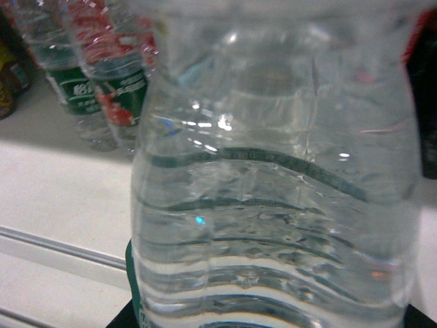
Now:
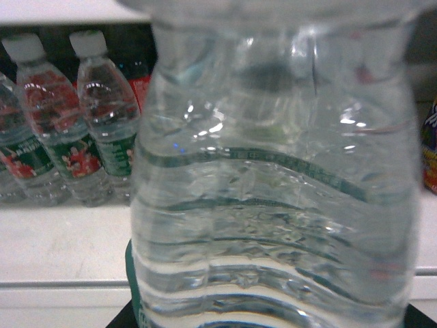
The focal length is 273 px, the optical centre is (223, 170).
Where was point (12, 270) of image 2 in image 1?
[98, 236]
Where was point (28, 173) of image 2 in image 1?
[126, 121]
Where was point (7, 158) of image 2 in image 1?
[107, 98]
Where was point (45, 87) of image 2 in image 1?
out of view
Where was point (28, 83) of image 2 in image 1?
out of view
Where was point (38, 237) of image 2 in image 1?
[127, 201]
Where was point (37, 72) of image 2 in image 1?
out of view
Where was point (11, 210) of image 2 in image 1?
[100, 161]
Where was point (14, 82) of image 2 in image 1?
out of view
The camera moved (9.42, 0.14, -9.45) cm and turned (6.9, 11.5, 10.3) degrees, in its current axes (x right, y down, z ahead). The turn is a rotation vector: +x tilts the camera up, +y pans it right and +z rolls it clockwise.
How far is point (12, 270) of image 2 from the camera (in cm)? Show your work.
Same point in image 1: (98, 236)
Lens distortion: small
With the camera's turn undone = (98, 236) rotated by (-6.9, -11.5, -10.3) degrees = (36, 314)
Parallax in y = 314 − 270 = 44 px
Pixels from centre = 314 − 170 = 144 px
Depth = (focal length × move down − pixels from centre × move ahead) ÷ parallax = (273 × 0.14 − 144 × (-9.45)) ÷ 44 = (38.22 − (-1360.8)) ÷ 44 = 1399.02 ÷ 44 = 31.8 cm
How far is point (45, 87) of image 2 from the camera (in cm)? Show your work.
Same point in image 1: out of view, so can't triangulate
Depth ≈ 28.4 cm
